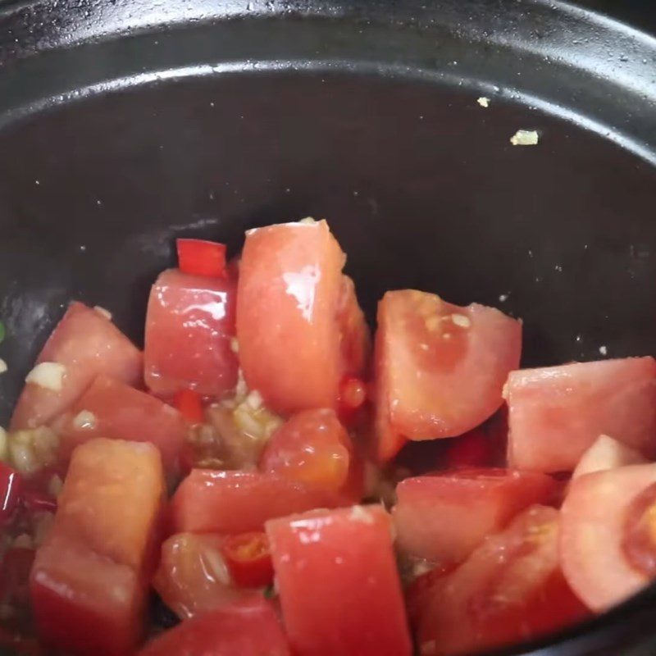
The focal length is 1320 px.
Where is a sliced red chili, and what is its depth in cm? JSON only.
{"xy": [248, 559], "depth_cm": 26.3}
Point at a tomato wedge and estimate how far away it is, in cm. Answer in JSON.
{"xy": [296, 317], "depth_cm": 29.0}
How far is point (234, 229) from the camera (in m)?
0.310
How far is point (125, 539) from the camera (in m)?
0.263
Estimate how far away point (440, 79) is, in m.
0.278
